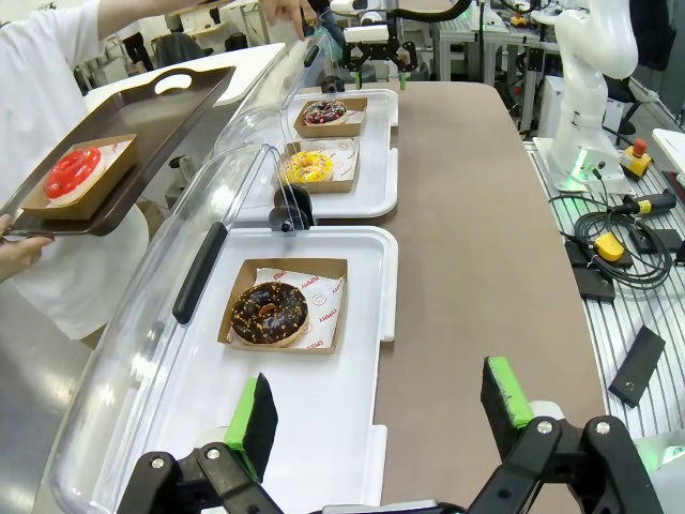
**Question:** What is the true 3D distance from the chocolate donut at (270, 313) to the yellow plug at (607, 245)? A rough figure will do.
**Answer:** About 0.64 m.

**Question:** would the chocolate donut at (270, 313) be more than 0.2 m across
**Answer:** Nope.

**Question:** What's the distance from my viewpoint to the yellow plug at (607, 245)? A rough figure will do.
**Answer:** About 0.63 m.

